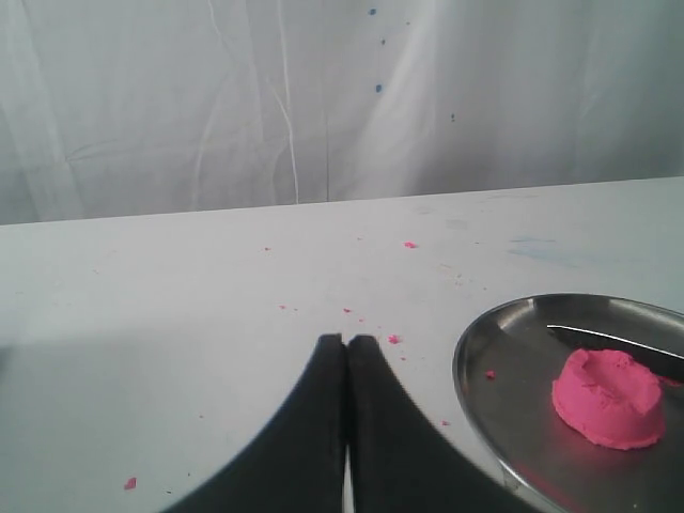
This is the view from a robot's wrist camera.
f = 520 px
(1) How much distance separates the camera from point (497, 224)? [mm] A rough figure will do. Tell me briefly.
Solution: 717 mm, roughly.
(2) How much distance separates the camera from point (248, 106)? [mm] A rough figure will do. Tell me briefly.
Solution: 807 mm, roughly.
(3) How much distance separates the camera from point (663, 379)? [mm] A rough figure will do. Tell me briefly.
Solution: 414 mm, roughly.
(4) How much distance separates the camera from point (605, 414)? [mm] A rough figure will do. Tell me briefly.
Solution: 348 mm, roughly.
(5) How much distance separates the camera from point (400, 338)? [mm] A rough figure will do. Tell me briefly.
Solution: 471 mm, roughly.
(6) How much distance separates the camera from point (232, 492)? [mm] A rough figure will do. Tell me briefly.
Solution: 62 mm, roughly.
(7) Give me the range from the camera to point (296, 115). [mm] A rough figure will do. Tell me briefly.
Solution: It's 819 mm away.
